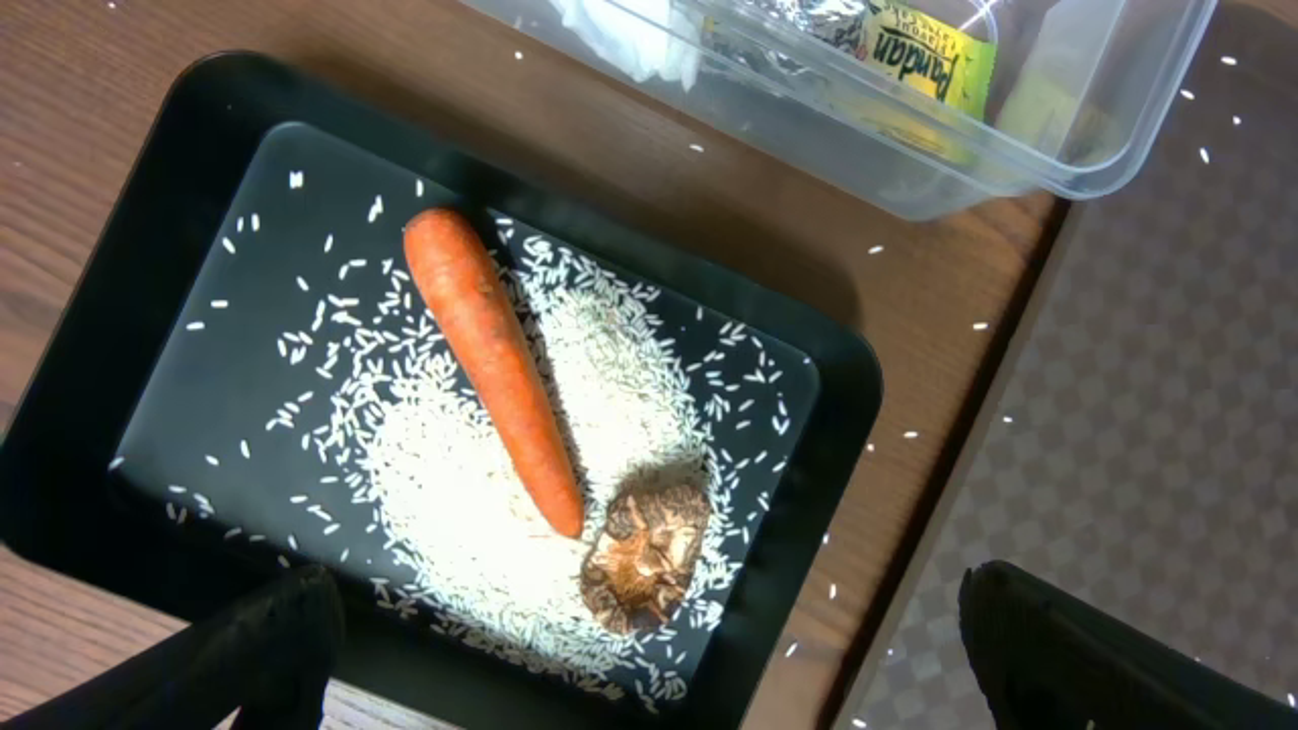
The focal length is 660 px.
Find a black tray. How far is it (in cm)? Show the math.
Position in the image: (254, 122)
Opposite edges: (84, 279), (792, 601)
Span in the image = sqrt((792 - 84)**2 + (601 - 279)**2) = 778 px
Real span ~ 27.7 cm
Distance = focal length * real span / span in the image = 660 * 27.7 / 778 = 23.5 cm
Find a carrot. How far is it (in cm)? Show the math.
Position in the image: (449, 260)
Opposite edges: (424, 214), (581, 528)
Span in the image = sqrt((581 - 424)**2 + (528 - 214)**2) = 351 px
Real span ~ 13.2 cm
Distance = focal length * real span / span in the image = 660 * 13.2 / 351 = 24.8 cm
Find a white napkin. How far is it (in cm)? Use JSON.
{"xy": [629, 39], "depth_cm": 24.2}
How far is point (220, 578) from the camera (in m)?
0.249
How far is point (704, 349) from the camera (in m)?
0.275
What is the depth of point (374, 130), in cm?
24.4
